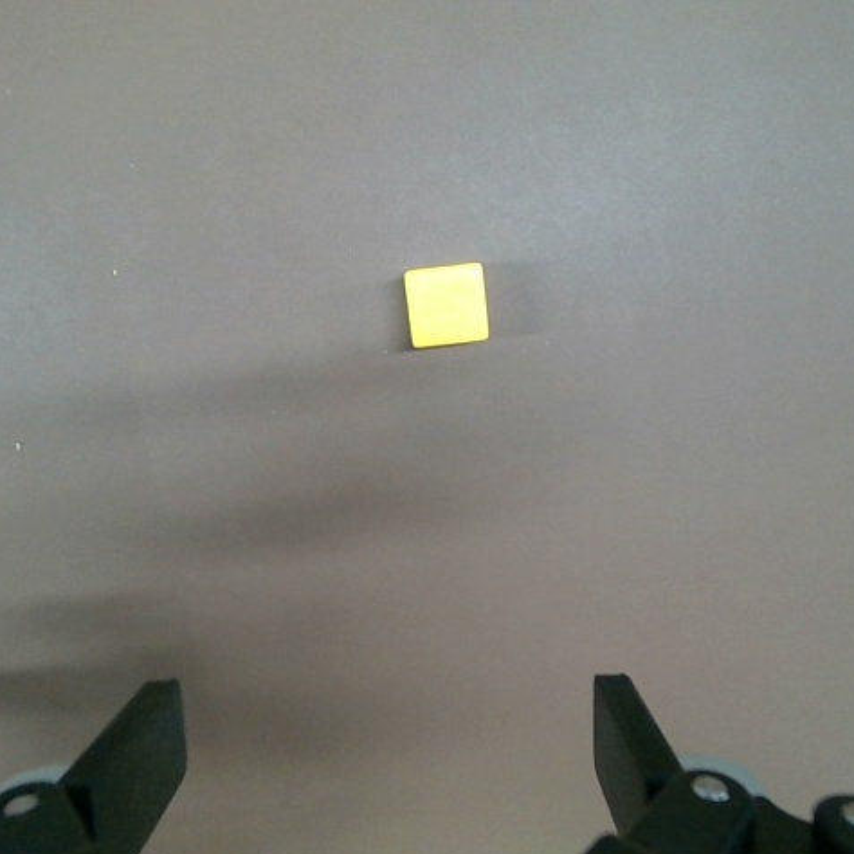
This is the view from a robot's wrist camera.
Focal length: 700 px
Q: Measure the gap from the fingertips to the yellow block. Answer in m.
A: About 0.325 m.
